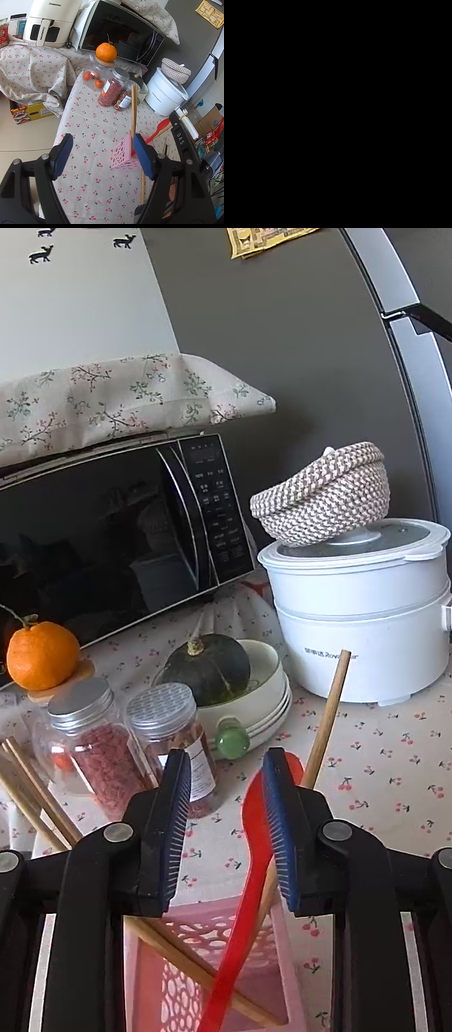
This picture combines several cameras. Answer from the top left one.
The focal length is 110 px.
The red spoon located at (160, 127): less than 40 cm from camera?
yep

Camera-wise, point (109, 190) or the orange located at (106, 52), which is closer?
point (109, 190)

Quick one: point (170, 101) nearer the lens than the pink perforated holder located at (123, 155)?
nope

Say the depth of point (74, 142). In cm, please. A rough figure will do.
approx. 27 cm

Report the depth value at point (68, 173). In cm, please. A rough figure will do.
approx. 21 cm

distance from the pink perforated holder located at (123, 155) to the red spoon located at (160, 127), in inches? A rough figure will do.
approx. 4 in

